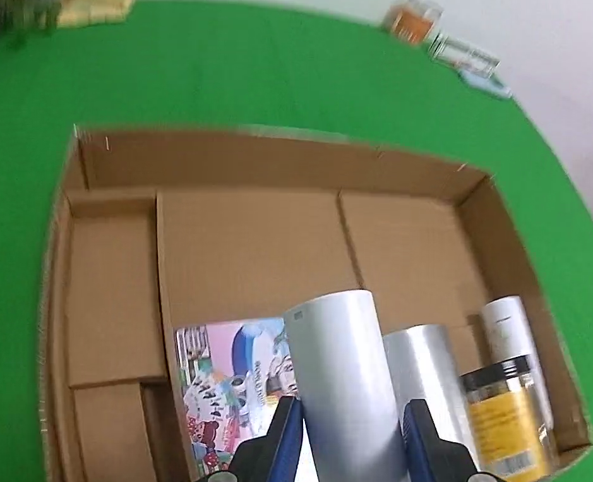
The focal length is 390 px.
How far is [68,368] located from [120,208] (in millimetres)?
128

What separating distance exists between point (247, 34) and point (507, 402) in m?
0.670

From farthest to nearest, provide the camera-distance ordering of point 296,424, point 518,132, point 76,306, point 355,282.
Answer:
point 518,132 > point 355,282 > point 76,306 > point 296,424

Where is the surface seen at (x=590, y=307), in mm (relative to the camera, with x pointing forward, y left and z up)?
(486, -466, -91)

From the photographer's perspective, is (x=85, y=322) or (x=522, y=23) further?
(x=522, y=23)

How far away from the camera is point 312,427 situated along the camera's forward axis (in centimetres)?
10.7

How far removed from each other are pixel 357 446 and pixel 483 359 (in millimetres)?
325

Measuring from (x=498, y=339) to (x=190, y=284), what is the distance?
0.306 metres

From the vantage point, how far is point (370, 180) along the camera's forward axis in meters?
0.431

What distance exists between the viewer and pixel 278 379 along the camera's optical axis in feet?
0.860

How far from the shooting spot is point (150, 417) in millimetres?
224

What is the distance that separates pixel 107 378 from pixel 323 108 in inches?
17.89

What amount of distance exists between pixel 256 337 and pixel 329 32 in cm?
67.2

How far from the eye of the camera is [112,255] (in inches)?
10.50

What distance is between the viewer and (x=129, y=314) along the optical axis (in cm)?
24.6

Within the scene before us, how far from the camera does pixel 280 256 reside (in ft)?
1.187

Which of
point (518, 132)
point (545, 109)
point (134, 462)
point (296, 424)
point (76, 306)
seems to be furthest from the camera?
point (545, 109)

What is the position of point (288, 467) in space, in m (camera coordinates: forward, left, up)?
(0.086, 0.003, -0.056)

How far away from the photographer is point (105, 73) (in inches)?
18.66

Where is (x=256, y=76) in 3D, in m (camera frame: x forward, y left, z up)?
(0.548, 0.065, 0.248)

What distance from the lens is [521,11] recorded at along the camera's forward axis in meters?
0.784

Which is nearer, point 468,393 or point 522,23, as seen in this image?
point 468,393

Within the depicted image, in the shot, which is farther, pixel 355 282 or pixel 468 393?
pixel 355 282
